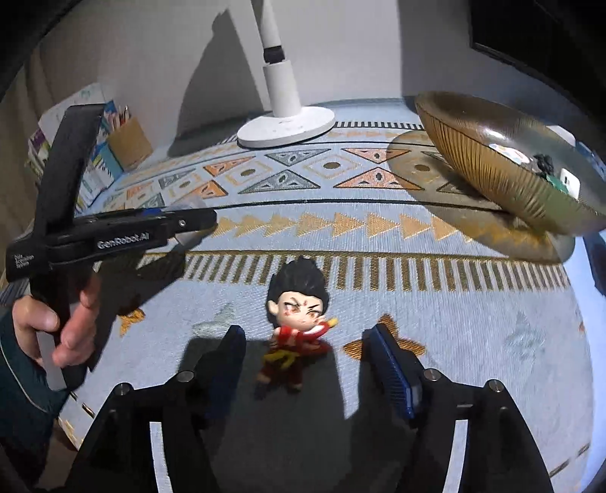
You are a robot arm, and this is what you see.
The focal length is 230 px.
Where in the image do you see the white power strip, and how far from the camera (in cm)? This image doesn't seem to have a white power strip in it.
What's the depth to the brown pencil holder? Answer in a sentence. That's 38.2 cm.
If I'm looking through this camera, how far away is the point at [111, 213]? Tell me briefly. Depth: 14.9 cm.
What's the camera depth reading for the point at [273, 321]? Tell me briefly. Depth: 13.7 cm.
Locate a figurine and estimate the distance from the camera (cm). [297, 322], 11.0 cm
